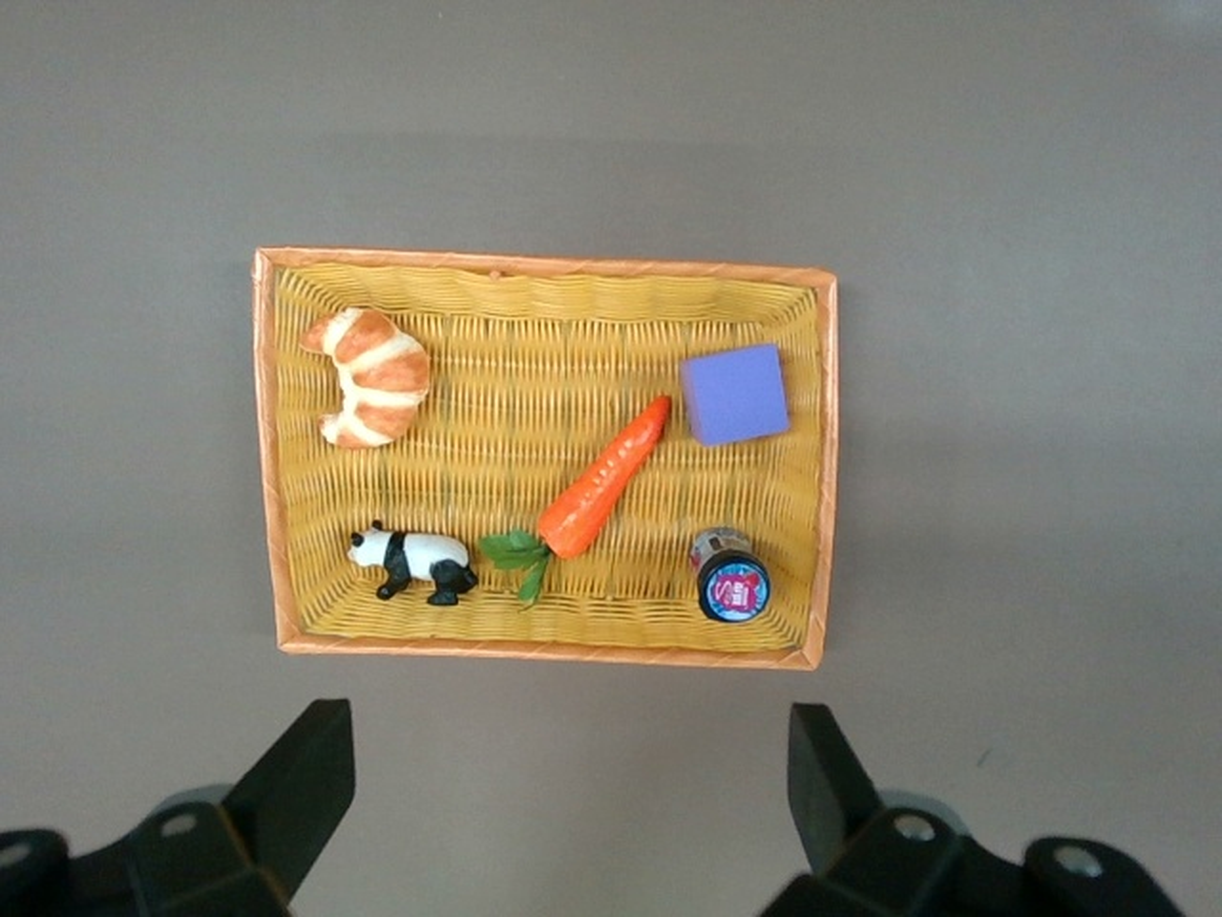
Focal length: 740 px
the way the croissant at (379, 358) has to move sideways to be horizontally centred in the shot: right.
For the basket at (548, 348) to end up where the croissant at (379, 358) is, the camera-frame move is 11.4 cm left, 1.4 cm down and 4.7 cm back.
